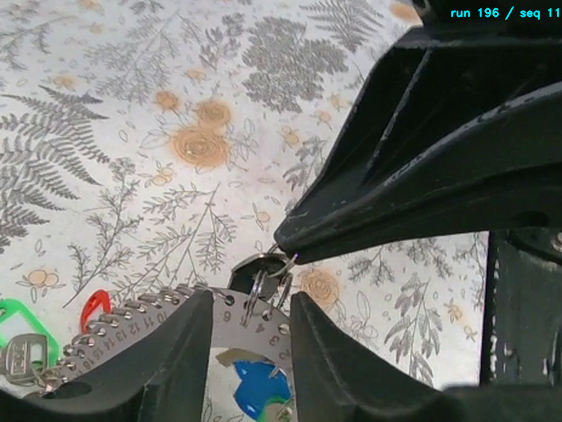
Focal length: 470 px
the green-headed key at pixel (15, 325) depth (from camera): 239 mm.
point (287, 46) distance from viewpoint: 477 mm.
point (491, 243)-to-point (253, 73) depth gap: 59 mm.
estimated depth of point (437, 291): 329 mm.
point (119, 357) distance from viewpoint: 89 mm.
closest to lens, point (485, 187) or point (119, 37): Point (485, 187).
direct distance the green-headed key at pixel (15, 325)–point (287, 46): 356 mm.
